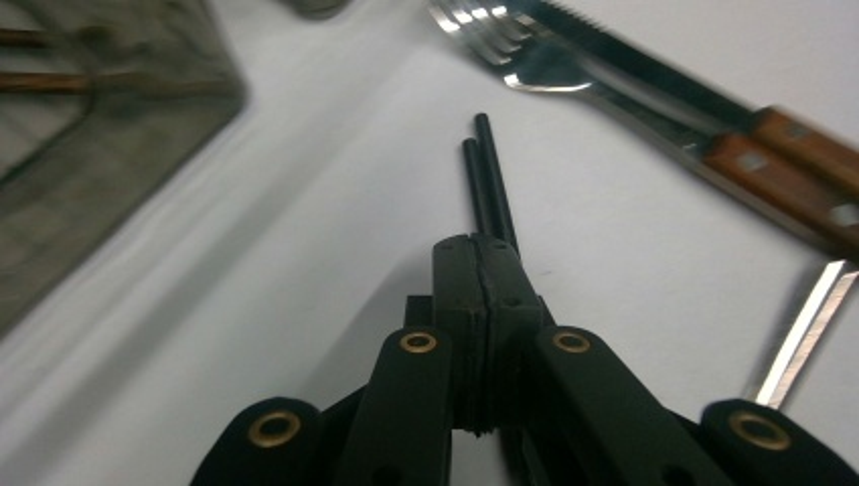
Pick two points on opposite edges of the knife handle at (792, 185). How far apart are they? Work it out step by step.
Actual span ≈ 1.5 cm
Edge pixels: (774, 217), (803, 168)
Span in pixels = √((803 - 774)² + (217 - 168)²) = 57 px
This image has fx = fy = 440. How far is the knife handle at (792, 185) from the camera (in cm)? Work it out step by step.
Depth = focal length · actual span / span in pixels = 440 · 1.5 / 57 = 11.6 cm
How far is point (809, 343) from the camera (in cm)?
11.1
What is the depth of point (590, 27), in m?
0.143
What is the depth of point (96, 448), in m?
0.096
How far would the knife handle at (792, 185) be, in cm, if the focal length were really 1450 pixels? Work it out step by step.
Depth = focal length · actual span / span in pixels = 1450 · 1.5 / 57 = 38.2 cm
